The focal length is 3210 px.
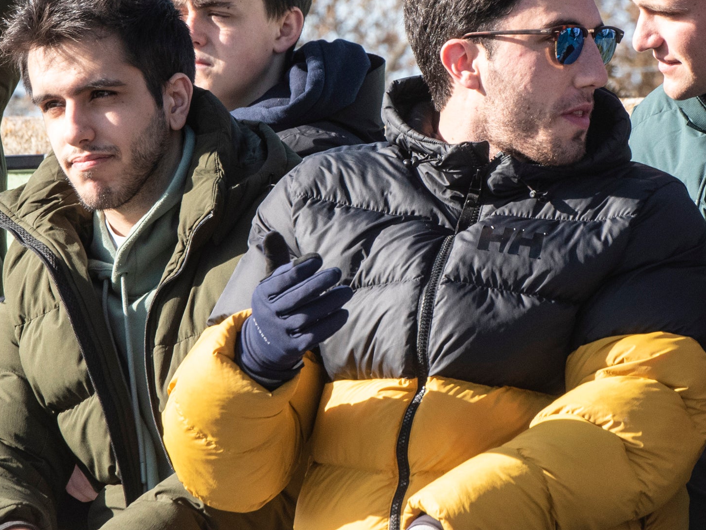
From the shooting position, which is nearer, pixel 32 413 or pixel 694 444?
pixel 694 444

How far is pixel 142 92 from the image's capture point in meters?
6.74

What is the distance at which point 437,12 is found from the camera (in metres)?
6.21

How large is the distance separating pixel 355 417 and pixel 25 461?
3.52 feet

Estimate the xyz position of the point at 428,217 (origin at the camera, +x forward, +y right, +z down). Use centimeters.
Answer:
(587, 14, -9)

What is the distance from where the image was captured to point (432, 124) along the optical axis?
6429mm

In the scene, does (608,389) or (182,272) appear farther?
(182,272)

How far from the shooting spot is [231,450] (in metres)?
5.51

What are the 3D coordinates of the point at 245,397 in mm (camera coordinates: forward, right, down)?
(5398, -181, 221)

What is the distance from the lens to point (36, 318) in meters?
6.60

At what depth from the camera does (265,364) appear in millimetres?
5313

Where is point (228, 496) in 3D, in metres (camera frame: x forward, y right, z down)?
(5.66, -0.22, 0.41)

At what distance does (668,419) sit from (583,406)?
5.7 inches

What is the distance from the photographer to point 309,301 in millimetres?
5184

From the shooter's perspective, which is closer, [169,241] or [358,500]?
[358,500]

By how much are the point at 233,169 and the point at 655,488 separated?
165 centimetres

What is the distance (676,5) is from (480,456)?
1.89 m

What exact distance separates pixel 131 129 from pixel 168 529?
3.81 ft

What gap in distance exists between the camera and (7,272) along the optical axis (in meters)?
6.85

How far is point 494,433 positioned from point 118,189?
136 centimetres

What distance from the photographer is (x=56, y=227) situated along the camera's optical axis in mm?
6576
